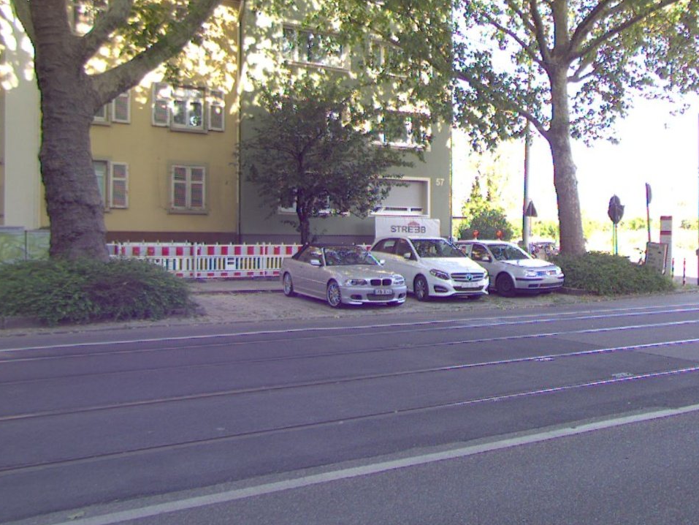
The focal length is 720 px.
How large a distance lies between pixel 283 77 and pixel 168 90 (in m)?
4.44

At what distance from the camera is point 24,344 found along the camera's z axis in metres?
9.45

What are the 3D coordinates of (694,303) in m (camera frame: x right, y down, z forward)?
(7.29, 0.83, 14.61)

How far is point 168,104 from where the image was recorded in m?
27.3

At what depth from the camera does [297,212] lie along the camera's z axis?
2732cm

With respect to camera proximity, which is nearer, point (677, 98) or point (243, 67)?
point (243, 67)

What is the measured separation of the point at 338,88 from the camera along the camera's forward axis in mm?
26837

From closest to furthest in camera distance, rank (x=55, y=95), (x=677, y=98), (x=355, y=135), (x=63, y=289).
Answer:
(x=63, y=289) → (x=55, y=95) → (x=355, y=135) → (x=677, y=98)

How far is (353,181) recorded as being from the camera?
26626 mm

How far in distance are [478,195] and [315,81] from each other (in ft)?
129

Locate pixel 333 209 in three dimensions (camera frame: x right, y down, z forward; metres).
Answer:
(-0.61, -2.12, 29.96)

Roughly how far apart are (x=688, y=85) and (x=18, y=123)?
23511 millimetres

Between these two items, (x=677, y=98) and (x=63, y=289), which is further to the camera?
(x=677, y=98)

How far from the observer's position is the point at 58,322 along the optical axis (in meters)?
12.9

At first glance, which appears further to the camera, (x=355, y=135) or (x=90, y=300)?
(x=355, y=135)

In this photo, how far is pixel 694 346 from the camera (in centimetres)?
892

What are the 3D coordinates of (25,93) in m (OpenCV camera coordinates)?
(-10.69, -5.43, 24.85)

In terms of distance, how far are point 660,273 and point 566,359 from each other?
1428cm

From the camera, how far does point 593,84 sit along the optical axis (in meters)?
24.0

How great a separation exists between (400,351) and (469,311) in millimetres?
5075

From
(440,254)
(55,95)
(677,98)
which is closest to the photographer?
(55,95)

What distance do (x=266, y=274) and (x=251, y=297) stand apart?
5498 millimetres

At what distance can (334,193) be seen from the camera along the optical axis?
3054 cm
